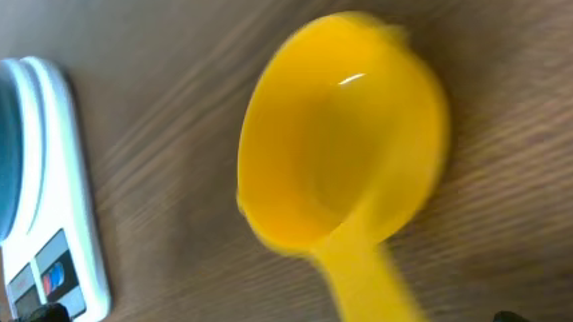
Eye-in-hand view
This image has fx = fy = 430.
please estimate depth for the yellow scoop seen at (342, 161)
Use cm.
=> 14.6 centimetres.
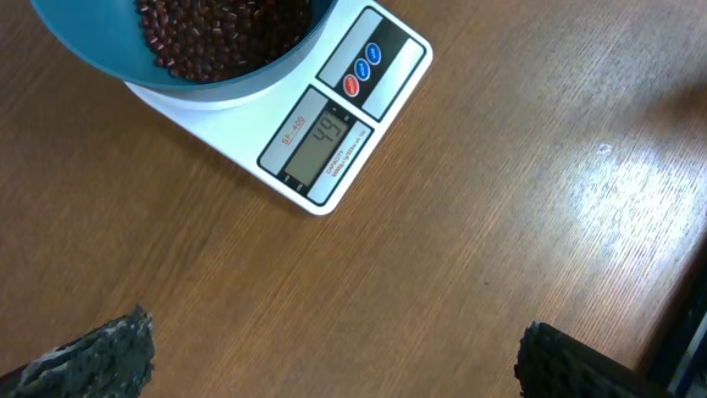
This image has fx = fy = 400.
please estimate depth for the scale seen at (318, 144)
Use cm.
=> 27.7 centimetres.
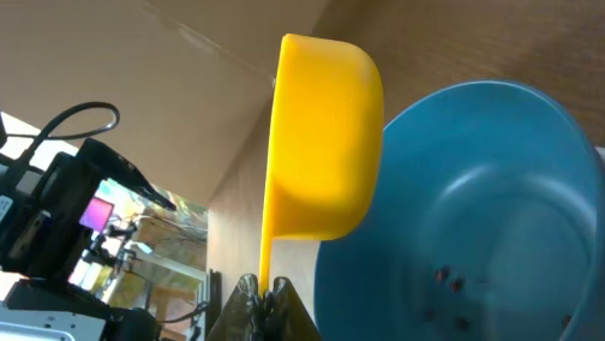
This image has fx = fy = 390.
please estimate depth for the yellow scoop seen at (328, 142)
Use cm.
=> 10.2 centimetres.
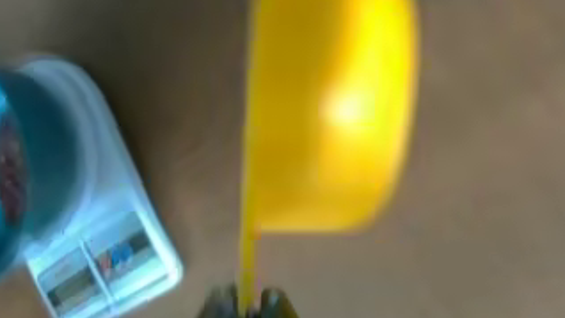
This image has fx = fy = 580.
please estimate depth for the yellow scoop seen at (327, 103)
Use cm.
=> 9.8 centimetres.
